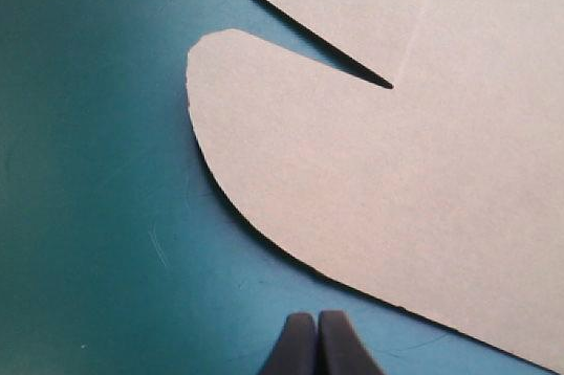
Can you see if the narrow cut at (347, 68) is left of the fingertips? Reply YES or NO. NO
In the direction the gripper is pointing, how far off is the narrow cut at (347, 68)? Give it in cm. Something like 16.2 cm.
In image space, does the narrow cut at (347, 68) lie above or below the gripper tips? The narrow cut at (347, 68) appears above the gripper tips in the image.
